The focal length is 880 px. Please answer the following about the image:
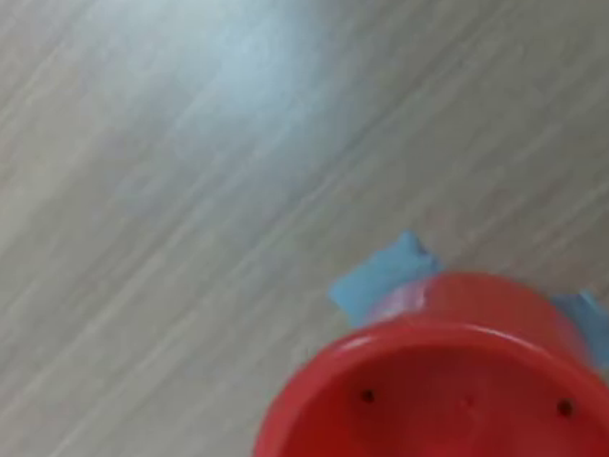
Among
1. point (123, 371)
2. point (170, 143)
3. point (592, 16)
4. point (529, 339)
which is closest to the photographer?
point (529, 339)

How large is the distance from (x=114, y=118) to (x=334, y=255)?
0.080 meters

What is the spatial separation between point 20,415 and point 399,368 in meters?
0.137

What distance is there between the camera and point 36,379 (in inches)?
11.96

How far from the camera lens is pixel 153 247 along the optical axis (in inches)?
11.14

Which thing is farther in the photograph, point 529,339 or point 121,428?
point 121,428

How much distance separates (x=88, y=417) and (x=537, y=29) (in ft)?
0.627

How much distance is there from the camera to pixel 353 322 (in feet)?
0.894

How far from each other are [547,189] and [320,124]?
0.069m

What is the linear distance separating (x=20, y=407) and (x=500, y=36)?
20.0cm

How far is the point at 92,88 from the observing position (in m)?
0.276

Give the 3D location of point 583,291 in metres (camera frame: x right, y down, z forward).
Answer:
(0.082, 0.018, 0.253)

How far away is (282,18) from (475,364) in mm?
114

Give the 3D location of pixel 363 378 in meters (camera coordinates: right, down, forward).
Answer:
(0.017, 0.044, 0.256)

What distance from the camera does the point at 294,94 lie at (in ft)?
0.857

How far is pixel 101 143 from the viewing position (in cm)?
27.9

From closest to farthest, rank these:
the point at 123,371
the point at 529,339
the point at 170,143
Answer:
the point at 529,339 < the point at 170,143 < the point at 123,371

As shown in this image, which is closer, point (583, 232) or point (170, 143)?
point (583, 232)

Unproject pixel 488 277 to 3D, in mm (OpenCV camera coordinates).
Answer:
(54, 14, 254)

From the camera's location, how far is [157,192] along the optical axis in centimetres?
27.8

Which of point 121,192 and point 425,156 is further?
point 121,192

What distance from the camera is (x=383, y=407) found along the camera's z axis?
259 mm

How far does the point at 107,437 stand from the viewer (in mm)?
302
